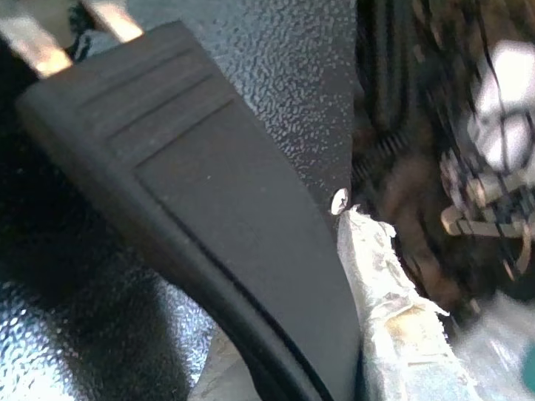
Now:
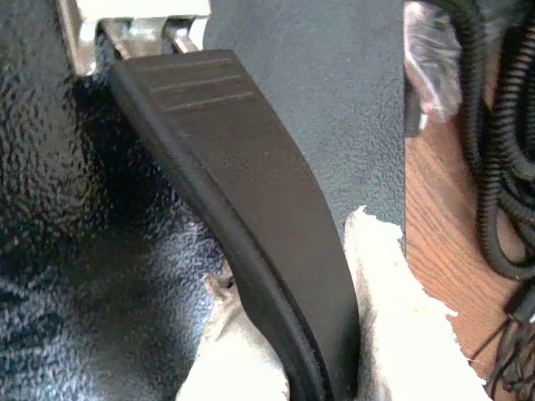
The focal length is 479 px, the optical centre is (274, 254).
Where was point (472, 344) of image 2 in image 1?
hidden
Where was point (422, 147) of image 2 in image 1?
hidden
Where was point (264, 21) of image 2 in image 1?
out of view
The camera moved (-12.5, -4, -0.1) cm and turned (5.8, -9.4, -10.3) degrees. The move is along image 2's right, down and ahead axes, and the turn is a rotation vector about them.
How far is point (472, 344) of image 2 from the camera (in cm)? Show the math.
In image 1: hidden, so can't triangulate
Depth by eye ≈ 62.7 cm
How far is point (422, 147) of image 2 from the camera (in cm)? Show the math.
In image 1: hidden, so can't triangulate
Depth by eye ≈ 49.5 cm
